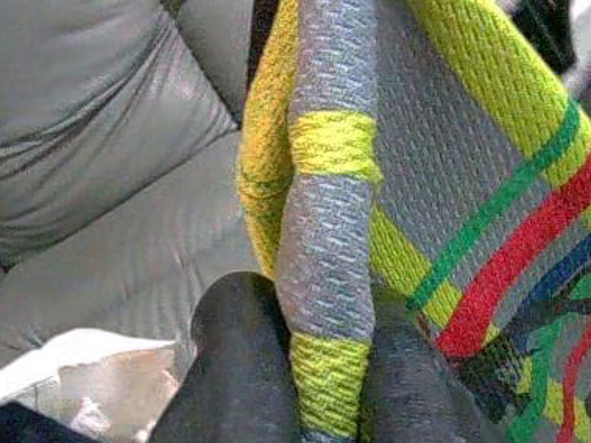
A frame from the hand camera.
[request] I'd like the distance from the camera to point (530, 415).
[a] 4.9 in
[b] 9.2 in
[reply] [a]
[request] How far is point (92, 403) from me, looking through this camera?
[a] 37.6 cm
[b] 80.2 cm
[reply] [a]
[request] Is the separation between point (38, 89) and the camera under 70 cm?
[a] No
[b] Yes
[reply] [a]
